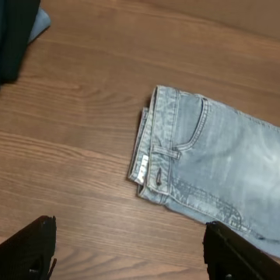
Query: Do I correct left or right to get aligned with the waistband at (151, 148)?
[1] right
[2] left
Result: 1
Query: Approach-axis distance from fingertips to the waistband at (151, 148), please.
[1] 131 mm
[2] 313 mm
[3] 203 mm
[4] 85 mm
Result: 2
